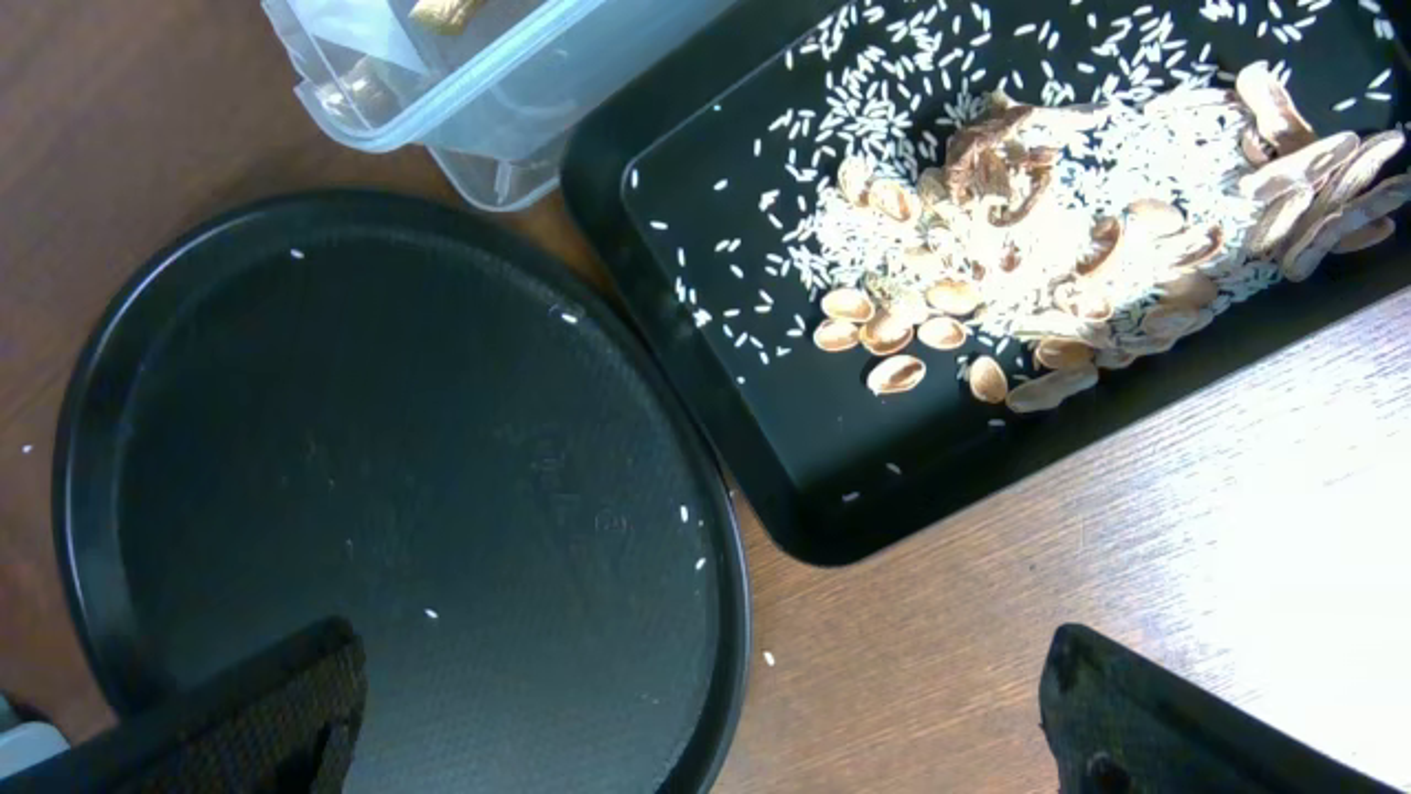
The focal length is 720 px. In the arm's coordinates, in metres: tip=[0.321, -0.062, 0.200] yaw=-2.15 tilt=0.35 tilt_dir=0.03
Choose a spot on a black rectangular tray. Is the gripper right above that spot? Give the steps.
Black rectangular tray: pixel (816, 442)
Spot straight below the gripper: (805, 413)
Gap right in the picture ≈ 0.005 m
Gap up in the picture ≈ -0.011 m
Picture right, in the arm's axes = (cos(yaw), sin(yaw)) = (cos(-2.15), sin(-2.15)) = (-0.547, -0.837)
Picture up, in the arm's axes = (-sin(yaw), cos(yaw)) = (0.837, -0.547)
Move = gap right × picture right + gap up × picture up = 0.005 × (-0.547, -0.837) + (-0.011) × (0.837, -0.547) = (-0.012, 0.002) m
Goal = tip + move = (0.321, -0.062) + (-0.012, 0.002) = (0.309, -0.060) m
Distance to move = √((-0.012)² + 0.002²) = 0.012 m
Lined up (within 0.02 m)? 0.012 < 0.02, so yes
